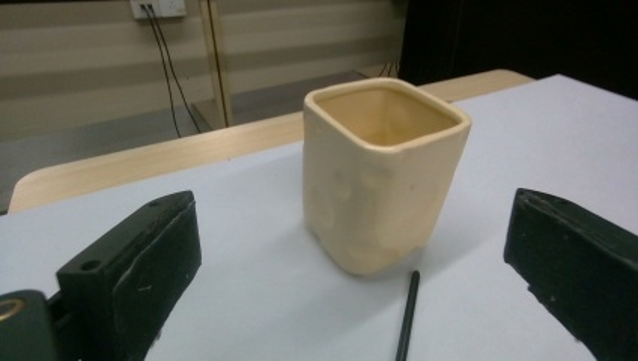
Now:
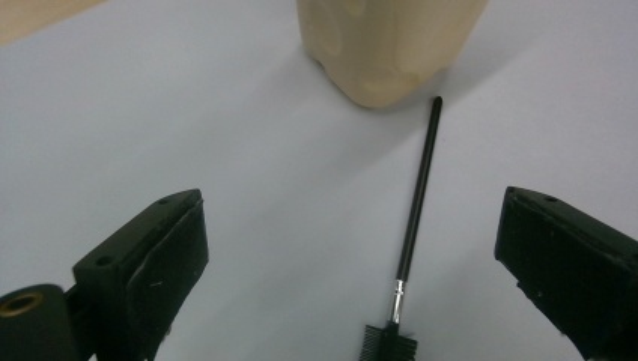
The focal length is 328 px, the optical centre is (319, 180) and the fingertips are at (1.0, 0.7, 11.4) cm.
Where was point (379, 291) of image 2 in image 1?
out of view
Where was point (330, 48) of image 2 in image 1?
[325, 222]
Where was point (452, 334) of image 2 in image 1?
out of view
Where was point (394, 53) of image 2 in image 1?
[374, 228]
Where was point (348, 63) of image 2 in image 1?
[338, 235]
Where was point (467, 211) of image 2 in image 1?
out of view
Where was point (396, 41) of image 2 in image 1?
[374, 218]
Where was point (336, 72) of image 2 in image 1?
[329, 243]
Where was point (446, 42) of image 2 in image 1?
[415, 225]
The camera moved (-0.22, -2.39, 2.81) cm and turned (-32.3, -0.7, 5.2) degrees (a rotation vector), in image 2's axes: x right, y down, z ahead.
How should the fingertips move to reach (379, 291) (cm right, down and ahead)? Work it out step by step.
In image 1: out of view, so can't triangulate
Depth ≈ 16.6 cm
Right of the camera = (x − centre x) × depth ÷ focal length = (379 − 319) × 16.6 ÷ 328 = 3.0 cm
Down from the camera = (y − centre y) × depth ÷ focal length = (291 − 180) × 16.6 ÷ 328 = 5.6 cm
Offset = (right, down, depth) − fingertips = (3.0, 5.6, 16.6) − (1.0, 0.7, 11.4) = (2.0, 4.9, 5.2) cm
Would the fingertips close on that exact spot? no
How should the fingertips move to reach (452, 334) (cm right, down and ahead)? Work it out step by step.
In image 1: out of view, so can't triangulate
Depth ≈ 15.9 cm
Right of the camera = (x − centre x) × depth ÷ focal length = (452 − 319) × 15.9 ÷ 328 = 6.4 cm
Down from the camera = (y − centre y) × depth ÷ focal length = (334 − 180) × 15.9 ÷ 328 = 7.5 cm
Offset = (right, down, depth) − fingertips = (6.4, 7.5, 15.9) − (1.0, 0.7, 11.4) = (5.4, 6.8, 4.5) cm
Would the fingertips close on that exact spot? no
